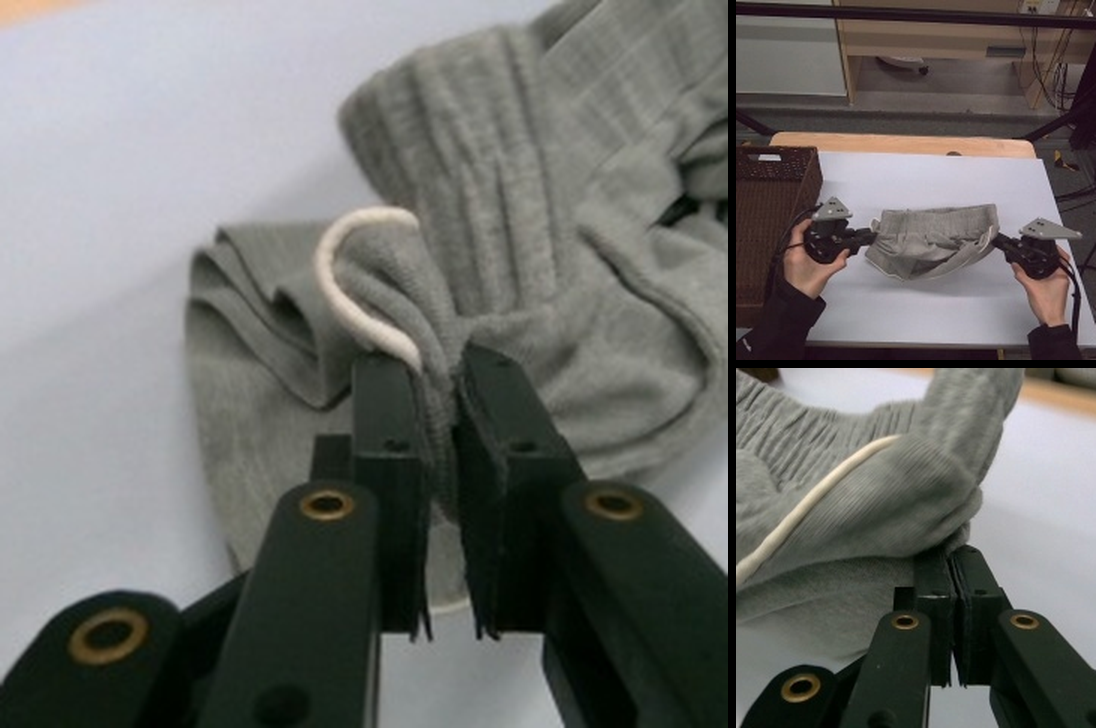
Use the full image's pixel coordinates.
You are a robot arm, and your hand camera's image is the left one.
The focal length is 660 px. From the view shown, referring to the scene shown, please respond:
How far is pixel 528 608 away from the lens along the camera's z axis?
8.1cm

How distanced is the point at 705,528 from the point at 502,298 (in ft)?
0.54

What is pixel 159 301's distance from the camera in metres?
0.27

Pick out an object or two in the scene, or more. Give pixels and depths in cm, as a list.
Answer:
- white drawstring [329, 262]: 11.6 cm

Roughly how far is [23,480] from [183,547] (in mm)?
59

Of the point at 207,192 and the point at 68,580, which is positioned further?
the point at 207,192

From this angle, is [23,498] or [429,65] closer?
[429,65]

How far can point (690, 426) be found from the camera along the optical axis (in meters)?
0.16

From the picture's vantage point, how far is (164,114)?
13.00 inches

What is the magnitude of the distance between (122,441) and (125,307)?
0.06 m

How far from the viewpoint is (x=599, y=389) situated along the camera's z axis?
152 mm

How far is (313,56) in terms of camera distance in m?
0.38

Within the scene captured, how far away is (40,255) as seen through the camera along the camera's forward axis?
0.27m

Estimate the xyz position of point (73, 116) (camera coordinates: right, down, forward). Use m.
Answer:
(-0.141, -0.120, 0.320)

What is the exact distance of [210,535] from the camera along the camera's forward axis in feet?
0.71

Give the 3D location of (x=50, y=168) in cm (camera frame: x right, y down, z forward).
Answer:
(-14.3, -8.9, 29.8)

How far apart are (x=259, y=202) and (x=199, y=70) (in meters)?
0.10

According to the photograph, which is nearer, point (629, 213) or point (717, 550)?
point (629, 213)
